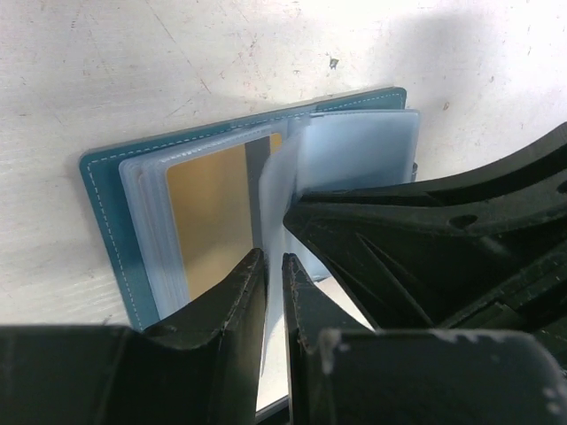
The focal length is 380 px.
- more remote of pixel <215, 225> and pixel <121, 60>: Pixel <215, 225>
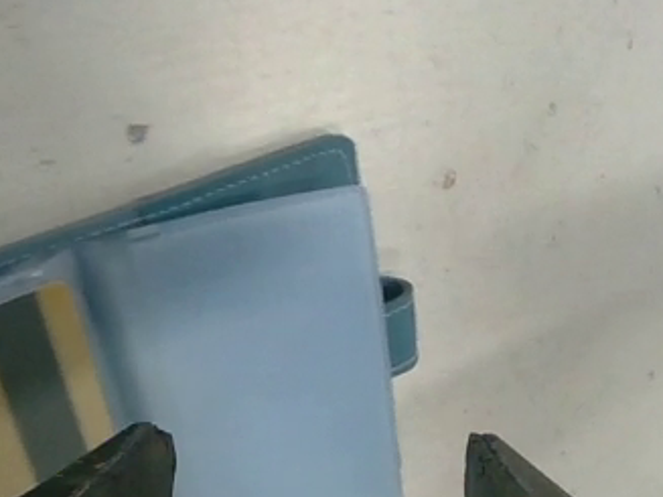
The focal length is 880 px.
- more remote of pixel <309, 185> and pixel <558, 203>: Pixel <558, 203>
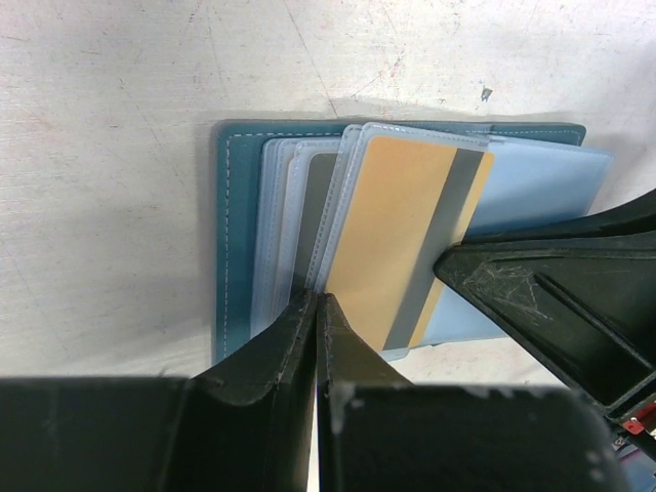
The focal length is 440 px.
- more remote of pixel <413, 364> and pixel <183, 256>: Pixel <413, 364>
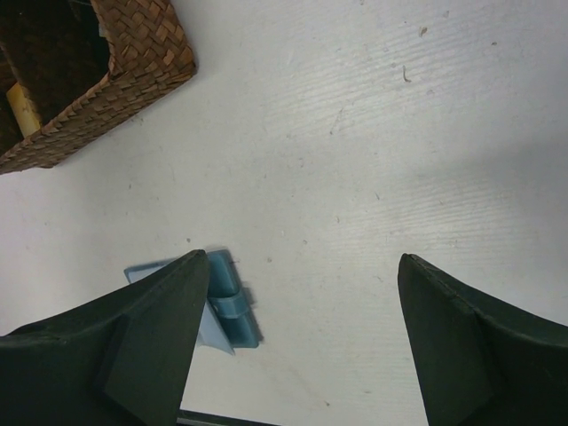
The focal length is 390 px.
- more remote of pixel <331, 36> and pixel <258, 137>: Pixel <258, 137>
